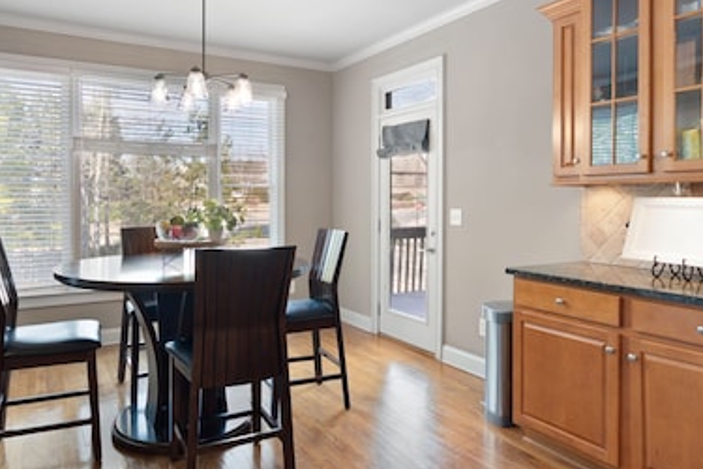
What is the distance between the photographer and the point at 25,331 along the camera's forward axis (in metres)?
2.78

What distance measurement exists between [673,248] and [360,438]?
179 centimetres

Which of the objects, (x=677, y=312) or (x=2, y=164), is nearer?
(x=677, y=312)

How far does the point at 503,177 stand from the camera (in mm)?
3871

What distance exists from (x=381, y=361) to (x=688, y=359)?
2.49m

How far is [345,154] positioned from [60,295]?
2.87m

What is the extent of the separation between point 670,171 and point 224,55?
3961 mm

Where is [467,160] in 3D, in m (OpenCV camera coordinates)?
(0.85, -0.55, 4.17)

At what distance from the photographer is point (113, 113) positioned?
4.66m

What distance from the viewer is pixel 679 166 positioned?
2.48 m

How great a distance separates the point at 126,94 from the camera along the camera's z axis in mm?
4716

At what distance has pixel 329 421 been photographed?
327 cm

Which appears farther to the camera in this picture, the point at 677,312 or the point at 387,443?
the point at 387,443

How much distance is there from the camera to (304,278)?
18.5 ft

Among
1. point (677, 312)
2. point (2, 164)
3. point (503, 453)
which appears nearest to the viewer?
point (677, 312)

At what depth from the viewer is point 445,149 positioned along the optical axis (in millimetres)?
4359

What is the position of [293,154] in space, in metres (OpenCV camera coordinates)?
(-0.59, -0.81, 5.59)

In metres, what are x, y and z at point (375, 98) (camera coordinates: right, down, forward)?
(0.22, -1.26, 5.14)

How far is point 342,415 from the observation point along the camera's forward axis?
3.36 m

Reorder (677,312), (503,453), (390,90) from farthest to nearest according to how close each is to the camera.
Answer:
1. (390,90)
2. (503,453)
3. (677,312)

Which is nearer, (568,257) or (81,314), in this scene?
(568,257)

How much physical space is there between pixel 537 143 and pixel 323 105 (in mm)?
2703

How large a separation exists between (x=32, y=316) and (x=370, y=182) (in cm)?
306
